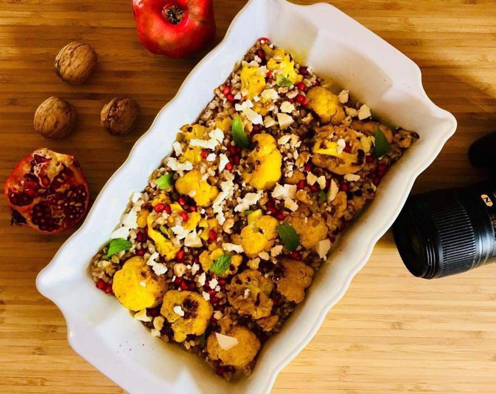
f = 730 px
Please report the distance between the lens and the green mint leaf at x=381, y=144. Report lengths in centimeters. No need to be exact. around 63cm
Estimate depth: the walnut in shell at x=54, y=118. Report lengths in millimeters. around 658mm
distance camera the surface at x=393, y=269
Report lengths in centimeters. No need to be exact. around 68cm
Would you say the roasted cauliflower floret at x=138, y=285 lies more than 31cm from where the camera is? yes
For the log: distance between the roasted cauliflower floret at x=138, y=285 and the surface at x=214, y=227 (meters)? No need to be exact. around 0.08m
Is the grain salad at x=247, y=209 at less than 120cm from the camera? yes
